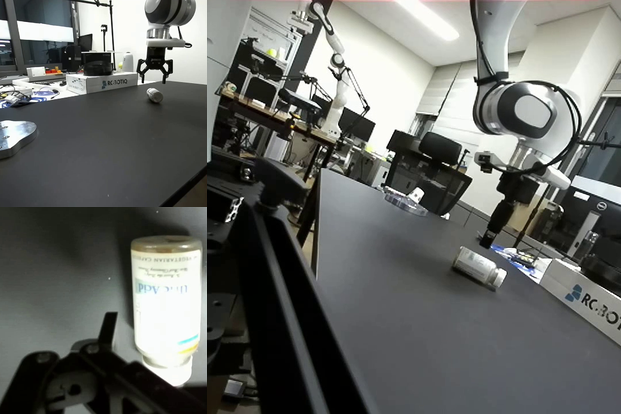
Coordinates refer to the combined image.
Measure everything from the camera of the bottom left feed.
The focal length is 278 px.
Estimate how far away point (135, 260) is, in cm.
18.6
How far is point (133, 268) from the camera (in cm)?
19.2
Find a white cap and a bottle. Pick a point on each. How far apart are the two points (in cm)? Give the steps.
White cap: at (178, 373), depth ≈ 20.8 cm
Bottle: at (167, 300), depth ≈ 18.3 cm
Offset across the image ≈ 5.6 cm
Depth offset = 20.8 − 18.3 = 2.5 cm
Distance = √(offset across the image² + depth offset²) = √(5.6² + 2.5²) = 6.1 cm
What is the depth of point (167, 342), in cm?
19.1
